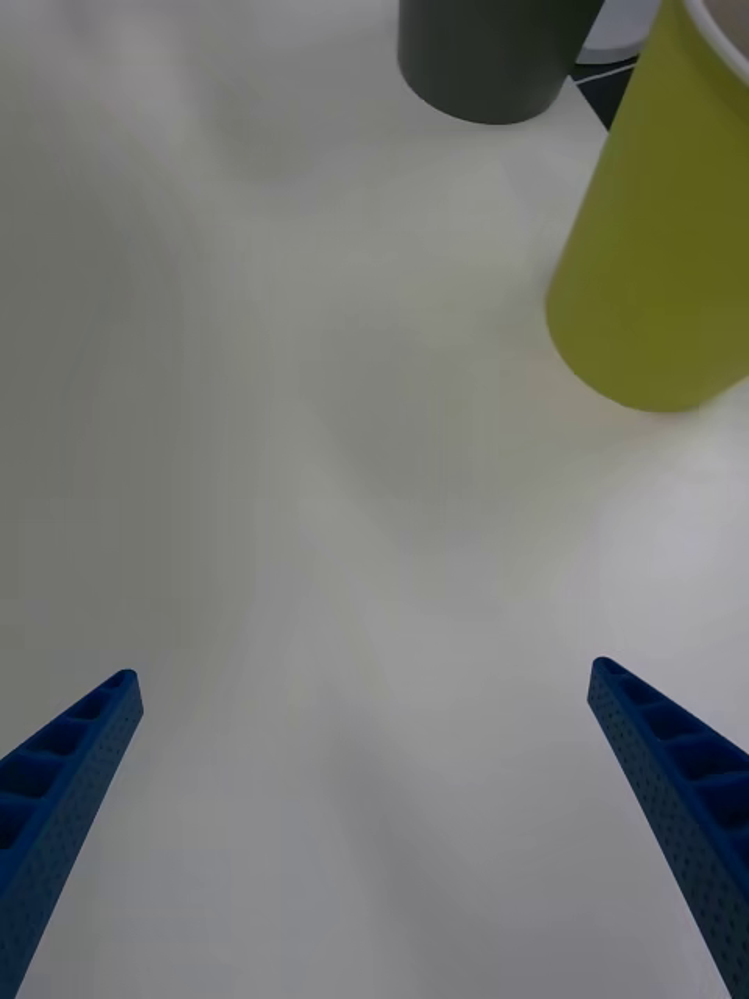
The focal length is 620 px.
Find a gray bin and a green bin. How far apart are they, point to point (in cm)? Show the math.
Gray bin: pixel (489, 64), depth ~ 49.1 cm
Green bin: pixel (656, 264), depth ~ 33.8 cm
Offset across the image ~ 23.1 cm
Depth offset = 49.1 - 33.8 = 15.3 cm
Total distance = sqrt(offset across the image**2 + depth offset**2) = sqrt(23.1**2 + 15.3**2) = 27.7 cm
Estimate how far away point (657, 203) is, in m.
0.31
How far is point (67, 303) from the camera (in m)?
0.43
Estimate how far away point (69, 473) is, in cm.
38.1
